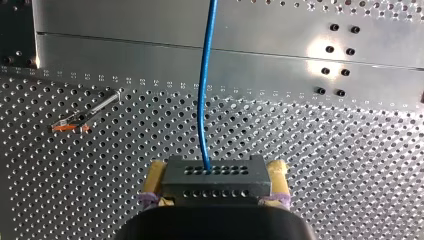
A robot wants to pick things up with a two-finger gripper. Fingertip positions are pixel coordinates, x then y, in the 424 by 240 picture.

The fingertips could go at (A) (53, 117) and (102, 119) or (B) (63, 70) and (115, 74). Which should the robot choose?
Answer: A

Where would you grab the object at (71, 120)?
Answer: [[39, 120], [116, 120]]

